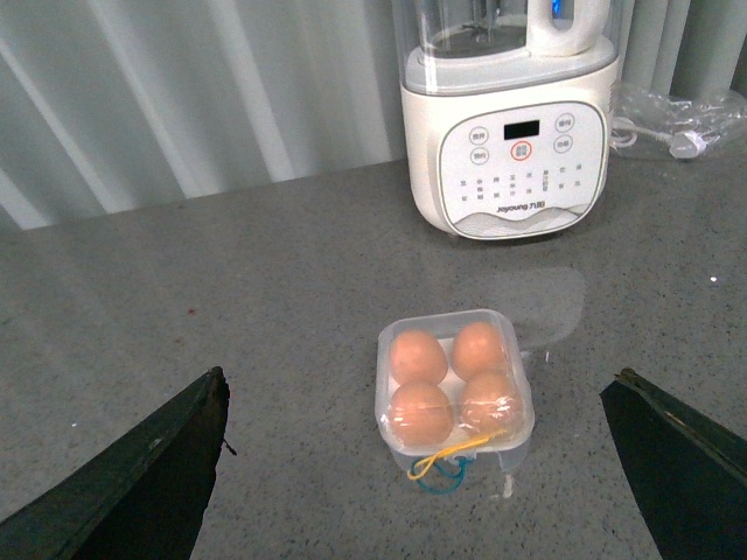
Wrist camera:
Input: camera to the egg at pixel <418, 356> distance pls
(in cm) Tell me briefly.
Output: Along the camera's viewing axis, the egg at pixel <418, 356> is 32.2 centimetres out.
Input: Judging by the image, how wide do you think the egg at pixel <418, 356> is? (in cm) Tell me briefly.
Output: The true width of the egg at pixel <418, 356> is 3.8 centimetres.
